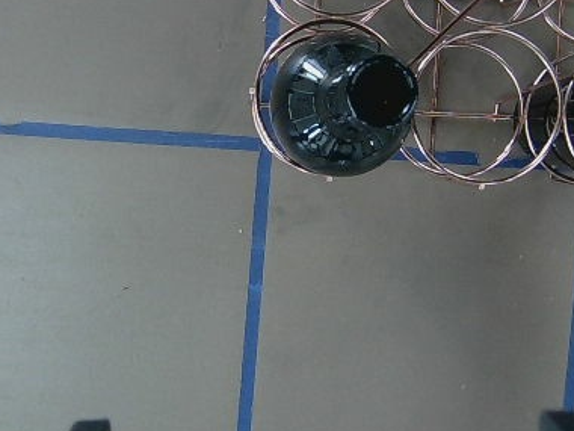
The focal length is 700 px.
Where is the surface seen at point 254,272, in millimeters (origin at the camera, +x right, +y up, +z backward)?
(-23, -41, -504)

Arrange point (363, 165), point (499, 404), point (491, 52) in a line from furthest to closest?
point (499, 404) → point (491, 52) → point (363, 165)

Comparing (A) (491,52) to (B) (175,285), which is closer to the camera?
(A) (491,52)

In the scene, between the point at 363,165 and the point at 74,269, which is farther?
the point at 74,269

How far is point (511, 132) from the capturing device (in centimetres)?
49.9

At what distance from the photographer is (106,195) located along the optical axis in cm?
49.4

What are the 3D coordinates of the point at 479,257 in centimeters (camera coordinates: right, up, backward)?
(13.9, -3.0, -50.9)

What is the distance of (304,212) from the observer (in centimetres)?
50.0

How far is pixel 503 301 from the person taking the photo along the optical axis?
0.513 metres

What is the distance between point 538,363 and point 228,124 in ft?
0.931

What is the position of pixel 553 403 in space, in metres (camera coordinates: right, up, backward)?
(0.195, -0.136, -0.524)

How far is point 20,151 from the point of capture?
19.20 inches

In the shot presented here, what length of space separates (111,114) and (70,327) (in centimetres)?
15.5

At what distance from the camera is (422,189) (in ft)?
1.645

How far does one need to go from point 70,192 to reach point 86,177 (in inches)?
0.63

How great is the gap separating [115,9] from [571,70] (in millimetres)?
325

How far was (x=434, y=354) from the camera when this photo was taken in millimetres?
516

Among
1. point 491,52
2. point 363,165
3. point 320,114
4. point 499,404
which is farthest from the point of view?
point 499,404

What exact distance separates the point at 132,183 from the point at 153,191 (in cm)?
1.6

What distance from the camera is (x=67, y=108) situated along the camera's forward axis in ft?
1.592

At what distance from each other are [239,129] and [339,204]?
0.089m

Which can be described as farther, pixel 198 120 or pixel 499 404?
pixel 499 404

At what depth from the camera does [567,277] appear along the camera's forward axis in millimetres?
513
